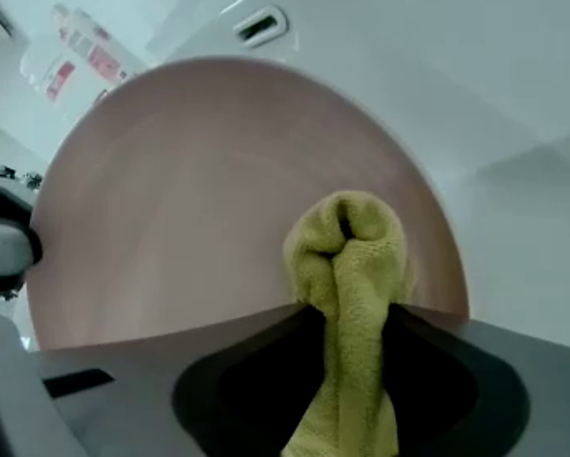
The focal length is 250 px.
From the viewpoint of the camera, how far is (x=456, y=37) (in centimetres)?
6.6

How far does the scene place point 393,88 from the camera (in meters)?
0.11

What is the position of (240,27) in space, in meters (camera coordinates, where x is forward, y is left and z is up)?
(0.137, 0.037, 0.128)

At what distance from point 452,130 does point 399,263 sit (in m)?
0.08

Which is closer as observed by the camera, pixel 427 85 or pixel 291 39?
pixel 427 85

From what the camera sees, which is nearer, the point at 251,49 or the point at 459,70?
the point at 459,70

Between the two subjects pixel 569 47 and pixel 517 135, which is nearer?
pixel 569 47

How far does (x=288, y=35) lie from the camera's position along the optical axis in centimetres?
12.1

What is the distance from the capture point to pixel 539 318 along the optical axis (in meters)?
0.09

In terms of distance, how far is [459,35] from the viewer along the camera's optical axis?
2.55 inches

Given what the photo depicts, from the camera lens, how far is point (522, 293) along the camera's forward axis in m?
0.10

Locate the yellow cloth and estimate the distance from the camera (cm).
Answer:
(349, 266), 9.4 cm

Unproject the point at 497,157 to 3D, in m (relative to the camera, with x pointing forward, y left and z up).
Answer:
(0.095, -0.107, 0.034)

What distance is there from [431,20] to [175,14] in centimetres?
37.4

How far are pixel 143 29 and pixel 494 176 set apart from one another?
2.039 ft

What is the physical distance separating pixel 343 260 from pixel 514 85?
0.10 metres

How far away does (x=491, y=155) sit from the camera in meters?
0.10

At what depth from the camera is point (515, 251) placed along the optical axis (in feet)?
0.31
